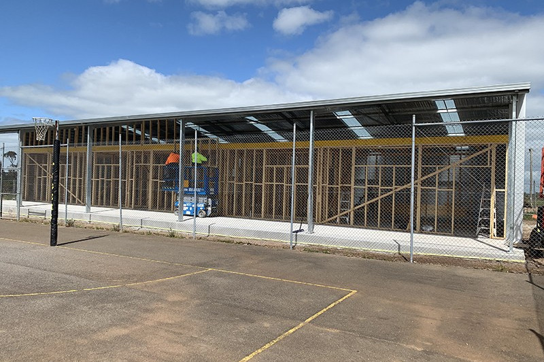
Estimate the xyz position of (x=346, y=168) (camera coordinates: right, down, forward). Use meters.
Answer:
(2.71, -0.44, 14.30)

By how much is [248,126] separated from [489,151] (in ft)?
29.2

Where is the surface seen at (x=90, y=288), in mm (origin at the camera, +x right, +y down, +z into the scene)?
(-2847, 1688, 6180)

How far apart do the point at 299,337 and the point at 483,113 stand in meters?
11.0

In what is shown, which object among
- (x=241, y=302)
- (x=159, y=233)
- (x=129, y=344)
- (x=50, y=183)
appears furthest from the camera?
(x=50, y=183)

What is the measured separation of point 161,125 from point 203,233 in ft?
23.2

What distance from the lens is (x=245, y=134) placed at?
18.1 metres

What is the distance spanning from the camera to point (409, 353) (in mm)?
4008

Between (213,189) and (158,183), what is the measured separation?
3744 millimetres

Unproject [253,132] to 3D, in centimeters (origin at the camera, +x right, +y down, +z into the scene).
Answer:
(-80, -216, 1738)

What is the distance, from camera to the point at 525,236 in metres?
13.6

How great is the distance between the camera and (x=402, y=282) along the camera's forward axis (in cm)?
701

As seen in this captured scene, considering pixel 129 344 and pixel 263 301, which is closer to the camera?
pixel 129 344

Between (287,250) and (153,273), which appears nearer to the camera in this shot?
(153,273)

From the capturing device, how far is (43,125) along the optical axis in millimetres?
14875

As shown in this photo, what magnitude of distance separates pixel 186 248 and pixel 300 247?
2.96 metres

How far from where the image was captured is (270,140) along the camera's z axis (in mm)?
15469

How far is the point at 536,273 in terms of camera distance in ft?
25.5

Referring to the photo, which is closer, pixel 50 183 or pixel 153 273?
pixel 153 273

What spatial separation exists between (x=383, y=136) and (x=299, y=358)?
40.9ft

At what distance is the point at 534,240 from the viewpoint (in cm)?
952

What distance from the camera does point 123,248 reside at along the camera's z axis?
9906 mm

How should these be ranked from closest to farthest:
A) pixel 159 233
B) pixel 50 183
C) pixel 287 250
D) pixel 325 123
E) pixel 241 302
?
pixel 241 302
pixel 287 250
pixel 159 233
pixel 325 123
pixel 50 183
